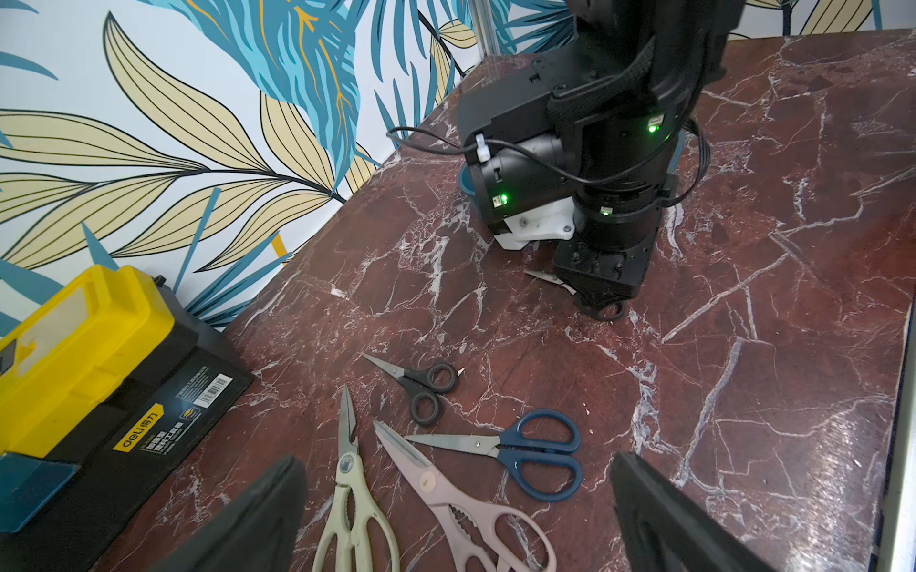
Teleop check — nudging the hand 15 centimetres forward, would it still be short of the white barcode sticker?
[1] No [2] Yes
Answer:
2
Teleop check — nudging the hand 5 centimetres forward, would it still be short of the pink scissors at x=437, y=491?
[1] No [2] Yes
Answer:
2
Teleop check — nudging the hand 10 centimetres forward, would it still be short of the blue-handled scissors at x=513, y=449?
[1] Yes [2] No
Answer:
1
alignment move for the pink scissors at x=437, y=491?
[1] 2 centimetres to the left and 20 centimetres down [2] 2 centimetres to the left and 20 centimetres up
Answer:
1
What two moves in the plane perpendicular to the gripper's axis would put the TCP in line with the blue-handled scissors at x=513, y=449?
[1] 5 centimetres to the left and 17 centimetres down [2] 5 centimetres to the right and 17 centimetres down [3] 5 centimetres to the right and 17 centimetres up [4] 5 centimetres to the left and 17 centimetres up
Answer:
2
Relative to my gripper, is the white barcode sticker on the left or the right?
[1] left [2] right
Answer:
1
